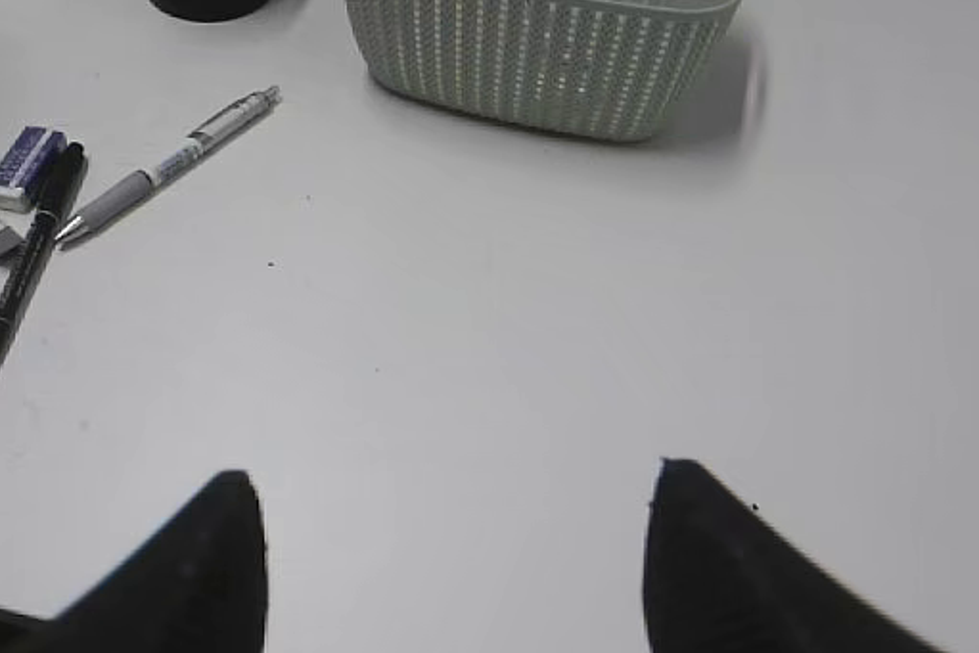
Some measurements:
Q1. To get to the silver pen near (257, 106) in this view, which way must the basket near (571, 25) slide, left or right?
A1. left

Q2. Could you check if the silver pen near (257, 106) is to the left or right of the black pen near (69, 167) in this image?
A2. right

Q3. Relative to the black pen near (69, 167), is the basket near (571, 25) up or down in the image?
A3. up

